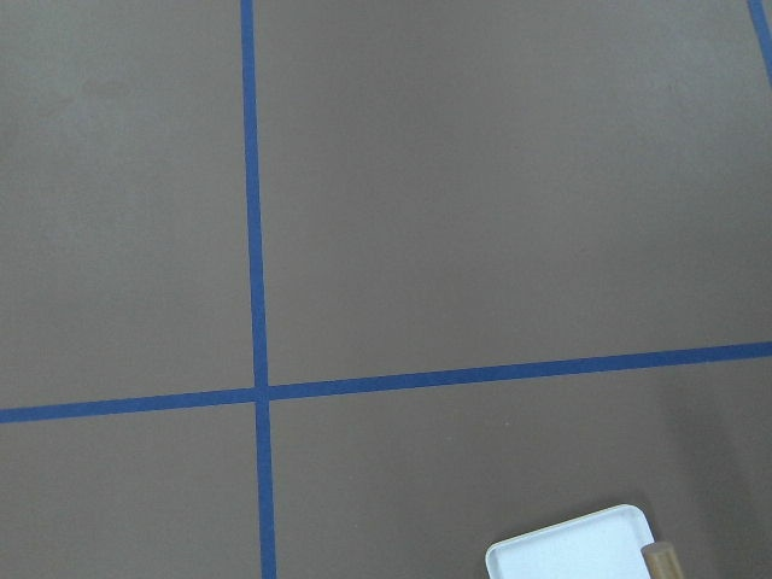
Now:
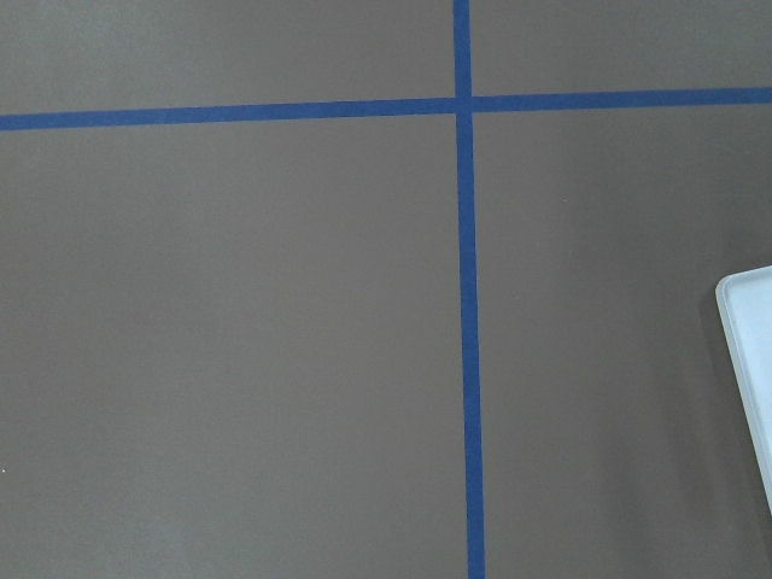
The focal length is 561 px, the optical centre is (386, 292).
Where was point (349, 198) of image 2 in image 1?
[163, 484]
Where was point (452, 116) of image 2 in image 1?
[252, 404]
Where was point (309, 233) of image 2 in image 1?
[128, 518]
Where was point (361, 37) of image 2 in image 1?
[175, 338]
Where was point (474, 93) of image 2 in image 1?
[270, 383]
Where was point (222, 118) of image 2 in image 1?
[56, 415]
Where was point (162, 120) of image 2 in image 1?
[5, 419]
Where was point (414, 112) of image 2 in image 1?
[220, 402]
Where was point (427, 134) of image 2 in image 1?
[231, 422]
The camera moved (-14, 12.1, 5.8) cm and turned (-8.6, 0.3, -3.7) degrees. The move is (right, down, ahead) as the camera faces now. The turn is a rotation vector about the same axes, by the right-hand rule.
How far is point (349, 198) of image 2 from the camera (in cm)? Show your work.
In image 1: (163, 484)
Lens distortion: small
With the camera's turn undone = (163, 484) rotated by (8.6, -0.3, 3.7) degrees = (159, 380)
Shift in x = 159 - 349 = -190 px
Pixels from centre = 159 - 386 = -227 px
Depth = (focal length * move right - pixels from centre * move ahead) / shift = (561 * (-14) - (-227) * 5.8) / (-190) = (-7854 - (-1316.6)) / (-190) = -6537.4 / (-190) = 34.4 cm
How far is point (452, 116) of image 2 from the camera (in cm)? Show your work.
In image 1: (252, 404)
Lens distortion: small
With the camera's turn undone = (252, 404) rotated by (8.6, -0.3, 3.7) degrees = (247, 310)
Shift in x = 247 - 452 = -205 px
Pixels from centre = 247 - 386 = -139 px
Depth = (focal length * move right - pixels from centre * move ahead) / shift = (561 * (-14) - (-139) * 5.8) / (-205) = (-7854 - (-806.2)) / (-205) = -7047.8 / (-205) = 34.4 cm
